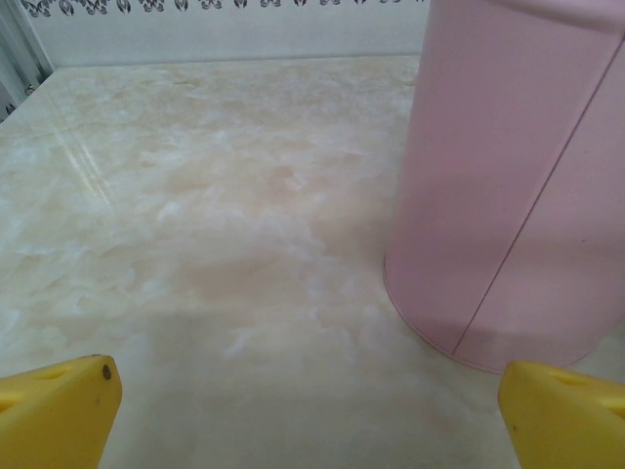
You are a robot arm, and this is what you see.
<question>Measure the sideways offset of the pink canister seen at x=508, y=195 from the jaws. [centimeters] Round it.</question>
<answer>Around 5 cm right.</answer>
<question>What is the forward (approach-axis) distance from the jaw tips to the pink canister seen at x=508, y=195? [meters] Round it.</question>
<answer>0.03 m from the fingertips.</answer>
